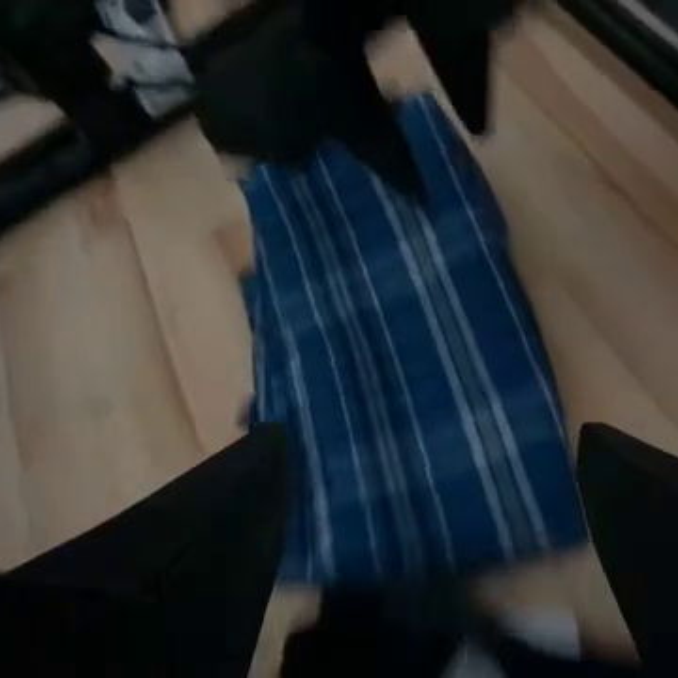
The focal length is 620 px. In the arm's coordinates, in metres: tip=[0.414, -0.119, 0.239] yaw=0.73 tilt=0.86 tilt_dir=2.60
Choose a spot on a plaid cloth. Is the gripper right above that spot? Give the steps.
Plaid cloth: pixel (403, 379)
Where the gripper would land: (554, 572)
Error right in the picture ≈ -0.072 m
Error up in the picture ≈ 0.106 m
Picture right, in the arm's axes = (cos(yaw), sin(yaw)) = (cos(0.73), sin(0.73)) = (0.745, 0.667)
Picture up, in the arm's axes = (-sin(yaw), cos(yaw)) = (-0.667, 0.745)
Move = error right * picture right + error up * picture up = -0.072 * (0.745, 0.667) + 0.106 * (-0.667, 0.745) = (-0.124, 0.031) m
Target = tip + move = (0.414, -0.119) + (-0.124, 0.031) = (0.290, -0.088) m
Distance to move = sqrt((-0.124)^2 + 0.031^2) = 0.128 m
Lined up (within 0.02 m)? 0.128 >= 0.02, so no
